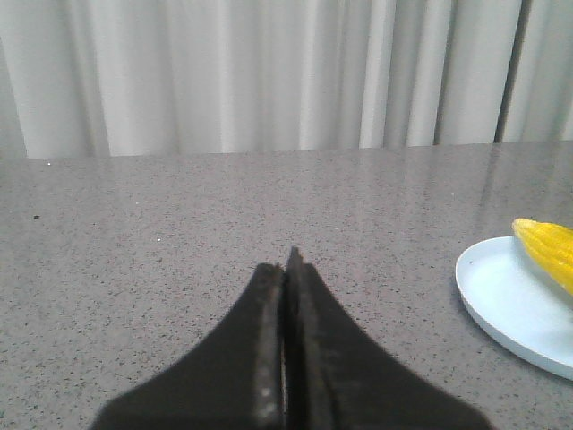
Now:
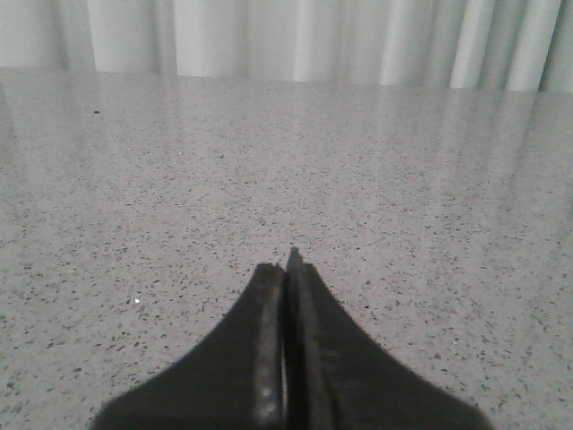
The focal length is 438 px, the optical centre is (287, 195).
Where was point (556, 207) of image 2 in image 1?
[432, 285]
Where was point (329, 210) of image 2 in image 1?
hidden
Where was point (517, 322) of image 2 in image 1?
hidden
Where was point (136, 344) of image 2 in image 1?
out of view
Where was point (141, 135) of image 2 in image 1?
[81, 240]
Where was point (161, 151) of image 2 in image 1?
[103, 259]
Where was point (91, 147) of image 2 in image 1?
[36, 261]
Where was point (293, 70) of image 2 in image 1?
[220, 143]
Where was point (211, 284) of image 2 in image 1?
hidden
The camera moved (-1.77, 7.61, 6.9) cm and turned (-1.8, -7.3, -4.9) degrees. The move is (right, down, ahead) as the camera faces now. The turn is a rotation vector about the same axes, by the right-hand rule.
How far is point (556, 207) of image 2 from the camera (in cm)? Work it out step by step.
In image 1: (432, 285)
Lens distortion: small
Without the rotation = (432, 285) rotated by (1.8, 7.3, 4.9) degrees = (488, 290)
Disparity in y = 290 - 207 = 83 px
Pixels from centre = 290 - 195 = 95 px
Depth = (focal length · move down - pixels from centre · move ahead) / disparity = (438 · 7.61 - 95 · 6.9) / 83 = (3333.18 - 655.5) / 83 = 2677.68 / 83 = 32.3 cm
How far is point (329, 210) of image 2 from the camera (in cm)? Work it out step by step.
In image 1: hidden, so can't triangulate
Depth ≈ 31.1 cm
